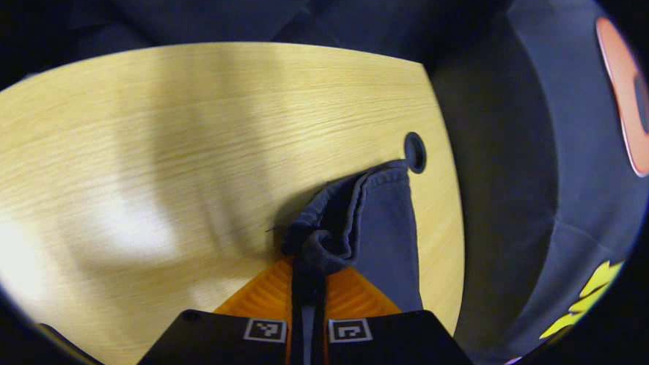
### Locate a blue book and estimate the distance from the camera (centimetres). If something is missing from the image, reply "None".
None

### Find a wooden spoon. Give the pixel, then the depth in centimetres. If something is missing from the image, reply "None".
None

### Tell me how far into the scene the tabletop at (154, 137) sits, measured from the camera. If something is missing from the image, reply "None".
11.5 centimeters

